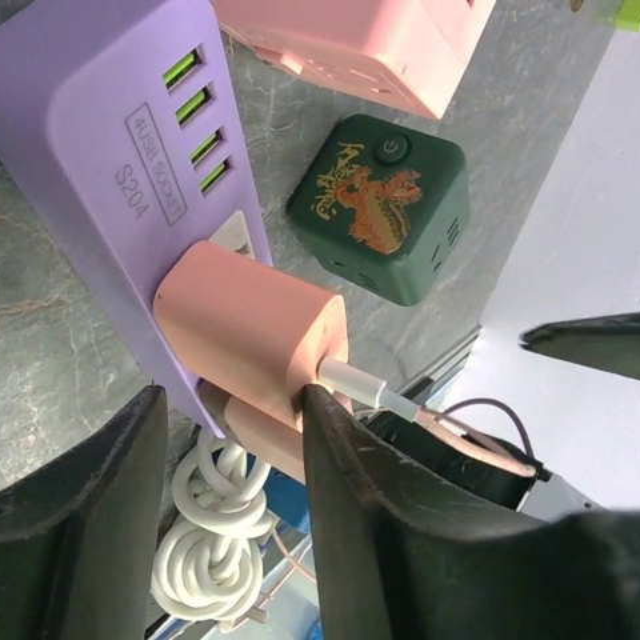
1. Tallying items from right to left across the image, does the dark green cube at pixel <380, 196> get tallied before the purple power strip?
Yes.
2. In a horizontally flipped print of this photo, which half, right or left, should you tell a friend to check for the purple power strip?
Right.
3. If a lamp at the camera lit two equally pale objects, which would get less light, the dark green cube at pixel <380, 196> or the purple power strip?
The dark green cube.
